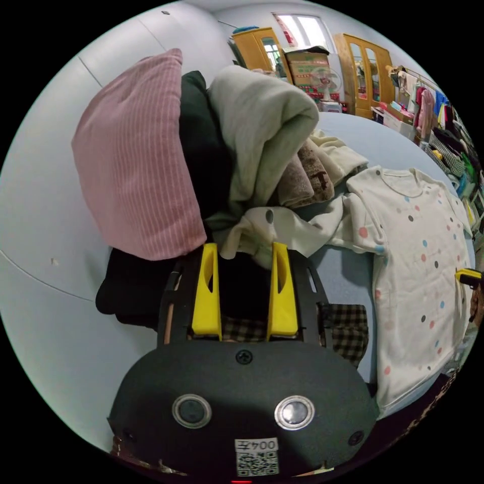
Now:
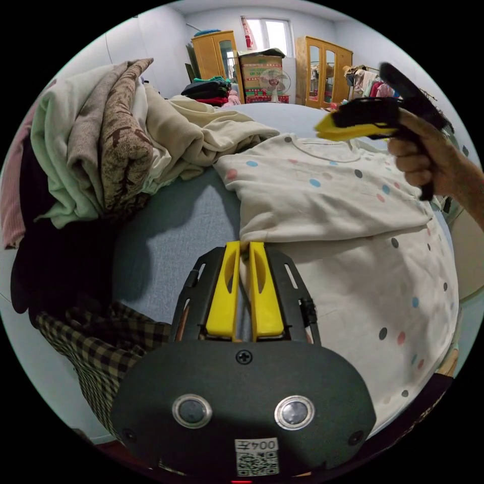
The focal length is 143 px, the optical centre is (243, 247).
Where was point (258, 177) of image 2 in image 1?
[369, 210]
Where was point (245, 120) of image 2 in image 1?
[341, 145]
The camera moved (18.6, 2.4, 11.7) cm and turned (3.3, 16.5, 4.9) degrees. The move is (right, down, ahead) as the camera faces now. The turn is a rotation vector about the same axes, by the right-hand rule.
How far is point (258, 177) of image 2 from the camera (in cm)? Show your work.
In image 1: (369, 210)
Lens distortion: too large to triangulate
Estimated depth ≈ 22.3 cm
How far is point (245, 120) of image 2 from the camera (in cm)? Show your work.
In image 1: (341, 145)
Lens distortion: too large to triangulate
Estimated depth ≈ 31.9 cm
